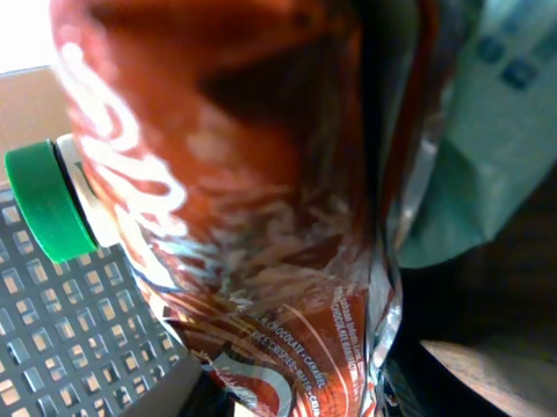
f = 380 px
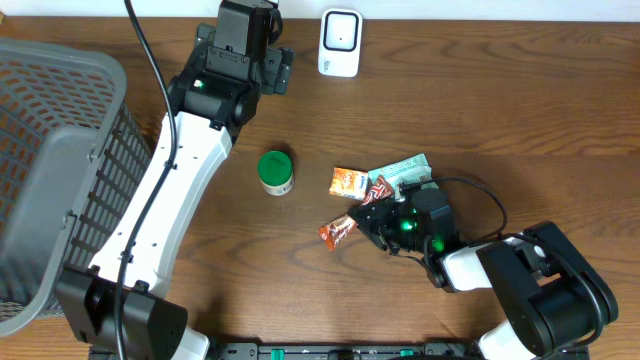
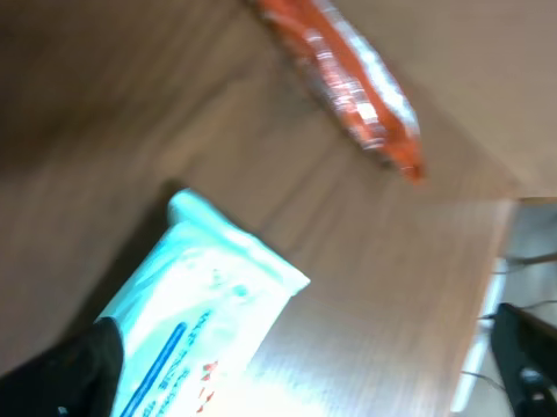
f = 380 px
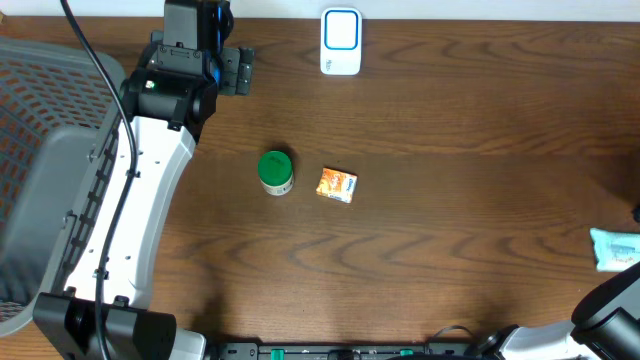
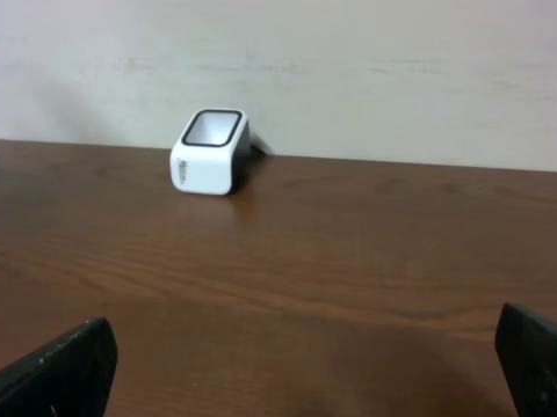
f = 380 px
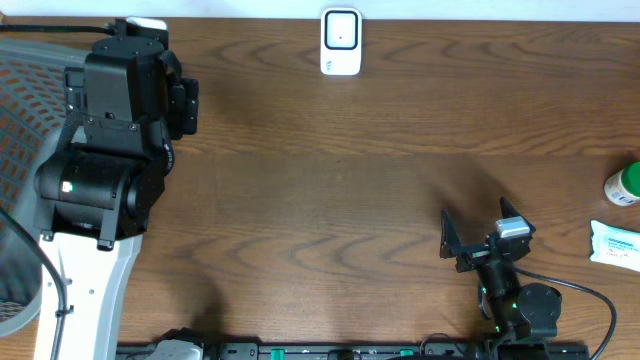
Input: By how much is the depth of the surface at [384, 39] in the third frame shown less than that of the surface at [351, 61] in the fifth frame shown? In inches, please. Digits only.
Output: 10.5
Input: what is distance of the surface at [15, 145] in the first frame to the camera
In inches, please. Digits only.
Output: 31.4
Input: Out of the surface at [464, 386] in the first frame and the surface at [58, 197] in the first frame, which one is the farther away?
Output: surface at [58, 197] in the first frame
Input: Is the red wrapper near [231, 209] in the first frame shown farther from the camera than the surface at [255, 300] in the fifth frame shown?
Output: No.
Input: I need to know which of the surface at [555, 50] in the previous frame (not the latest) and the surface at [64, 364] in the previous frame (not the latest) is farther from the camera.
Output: surface at [555, 50] in the previous frame (not the latest)
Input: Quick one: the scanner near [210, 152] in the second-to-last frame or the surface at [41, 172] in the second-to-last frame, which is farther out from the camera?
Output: surface at [41, 172] in the second-to-last frame
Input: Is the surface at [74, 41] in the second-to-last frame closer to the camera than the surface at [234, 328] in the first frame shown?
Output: No.
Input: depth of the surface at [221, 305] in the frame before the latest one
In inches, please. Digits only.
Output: 13.8
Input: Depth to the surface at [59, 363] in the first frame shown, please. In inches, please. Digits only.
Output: 17.1
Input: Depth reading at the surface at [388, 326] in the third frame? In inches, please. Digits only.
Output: 10.8
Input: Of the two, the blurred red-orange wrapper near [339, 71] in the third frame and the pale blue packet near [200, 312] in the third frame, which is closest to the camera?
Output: pale blue packet
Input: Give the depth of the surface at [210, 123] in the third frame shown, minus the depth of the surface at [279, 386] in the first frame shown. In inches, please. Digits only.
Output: 5.8
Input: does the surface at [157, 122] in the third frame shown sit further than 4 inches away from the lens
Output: Yes.
